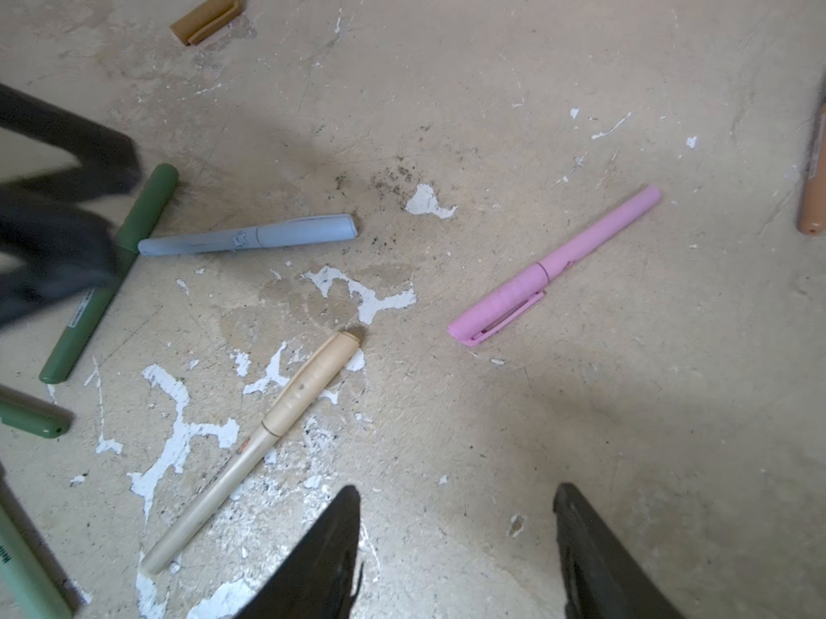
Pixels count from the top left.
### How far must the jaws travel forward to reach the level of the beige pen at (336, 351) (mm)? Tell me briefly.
That'd be 90 mm.

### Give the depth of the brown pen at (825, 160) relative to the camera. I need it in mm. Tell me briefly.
Approximately 189 mm.

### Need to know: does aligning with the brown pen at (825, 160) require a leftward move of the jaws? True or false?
False

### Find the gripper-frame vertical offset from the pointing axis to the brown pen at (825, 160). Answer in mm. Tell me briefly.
You'd move 70 mm up.

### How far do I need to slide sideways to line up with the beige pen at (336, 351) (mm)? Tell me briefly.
58 mm left.

